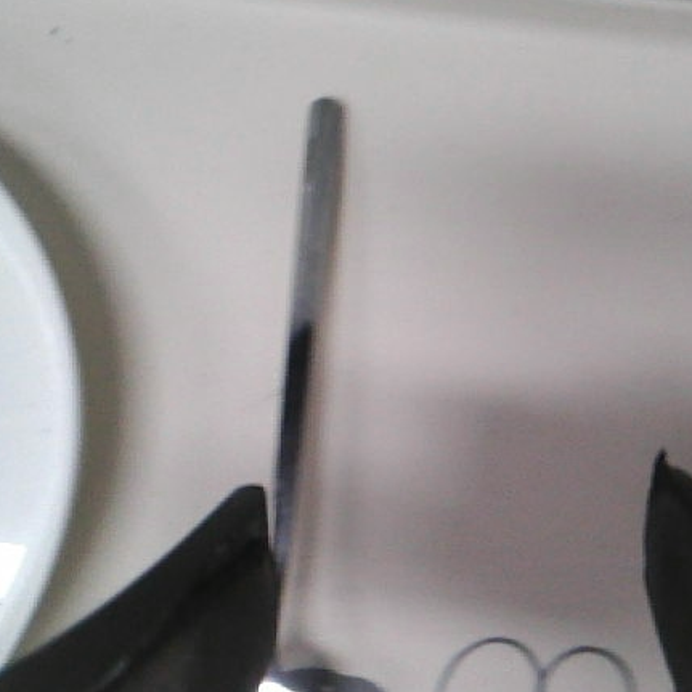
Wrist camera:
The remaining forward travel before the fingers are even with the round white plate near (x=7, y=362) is 0.08 meters.
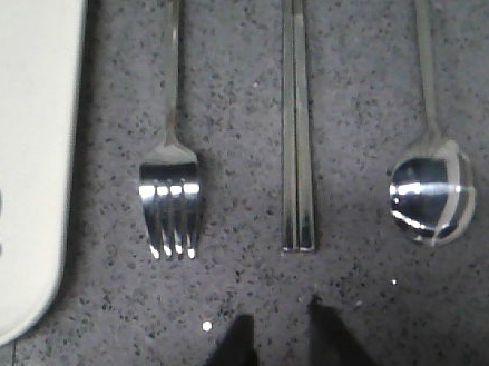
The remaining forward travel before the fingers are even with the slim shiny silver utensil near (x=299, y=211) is 0.12 meters.
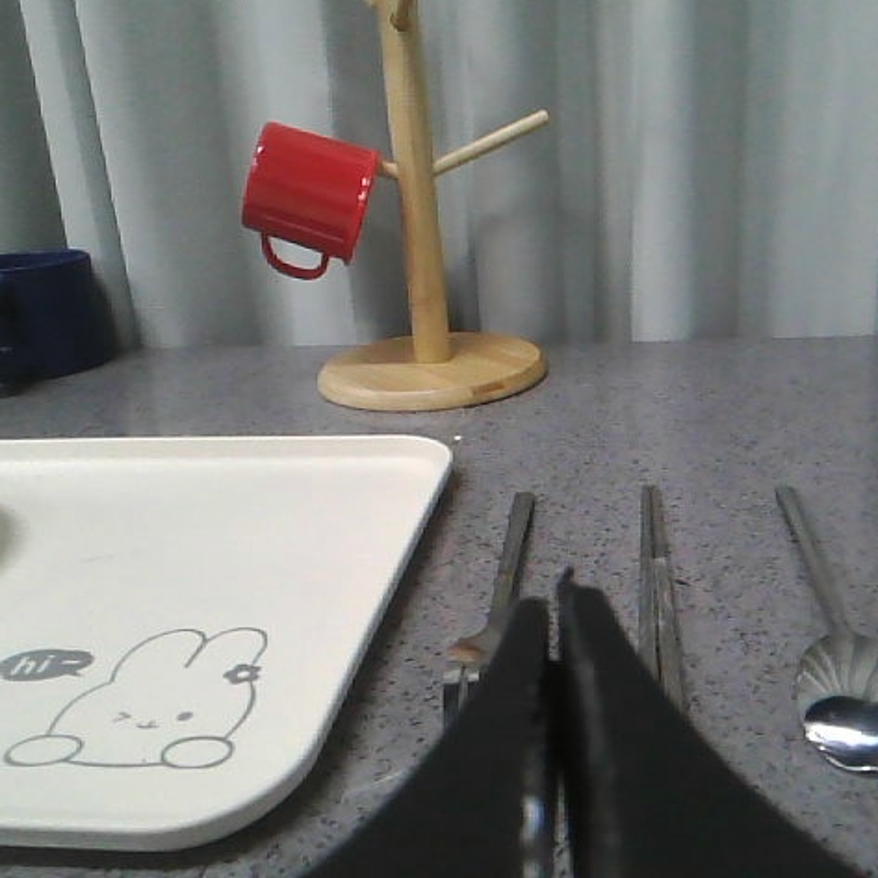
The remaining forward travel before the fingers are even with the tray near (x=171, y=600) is 0.20 meters.
